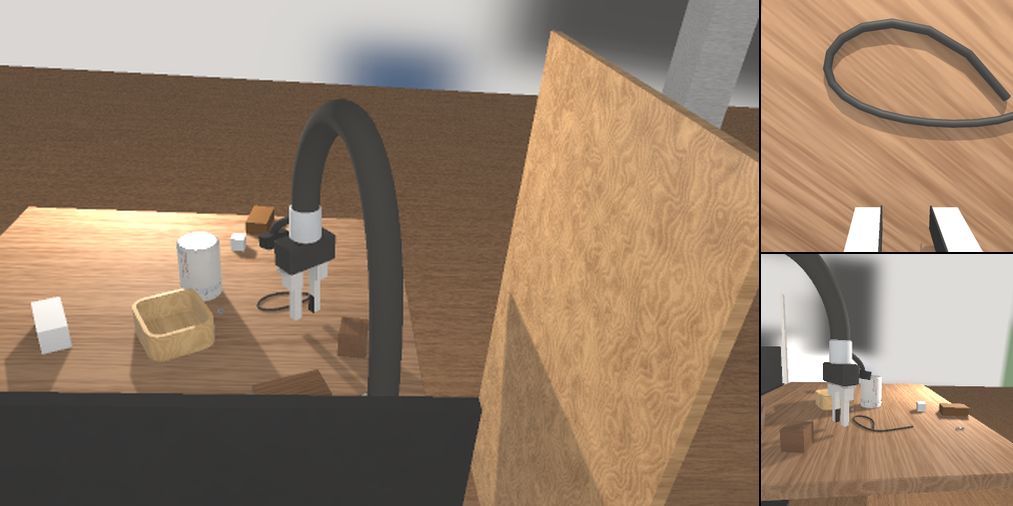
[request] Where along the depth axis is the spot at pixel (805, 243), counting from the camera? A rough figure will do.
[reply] Its depth is about 14 centimetres.
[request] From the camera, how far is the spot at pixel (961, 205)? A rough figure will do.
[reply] That's 14 centimetres.
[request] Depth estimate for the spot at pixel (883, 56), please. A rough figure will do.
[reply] 12 centimetres, roughly.
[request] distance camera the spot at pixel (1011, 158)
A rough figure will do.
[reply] Around 13 centimetres.
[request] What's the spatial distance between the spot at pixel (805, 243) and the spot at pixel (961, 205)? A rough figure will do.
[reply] It comes to 10 centimetres.
